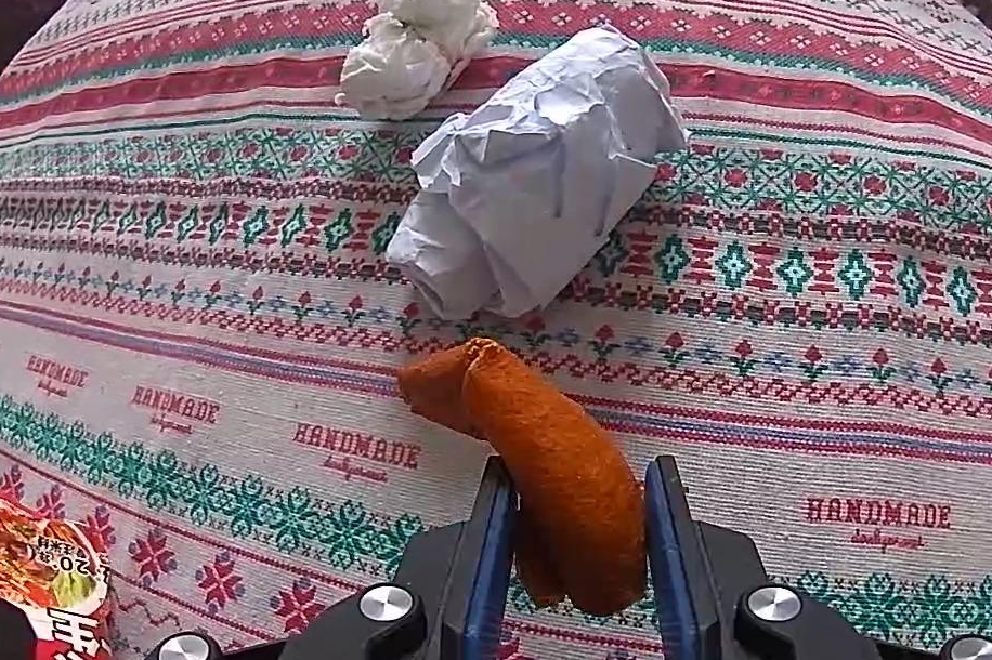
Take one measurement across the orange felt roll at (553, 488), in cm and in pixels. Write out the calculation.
Actual span ≈ 5.4 cm
Endpoints: (460, 344), (629, 606)
Span in pixels = √((629 − 460)² + (606 − 344)²) = 312 px
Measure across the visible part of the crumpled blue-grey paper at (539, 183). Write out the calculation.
Actual span ≈ 4.8 cm
Endpoints: (474, 109), (597, 250)
Span in pixels = √((597 − 474)² + (250 − 109)²) = 187 px
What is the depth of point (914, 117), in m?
0.200
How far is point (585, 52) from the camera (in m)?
0.175
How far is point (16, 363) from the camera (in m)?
0.195
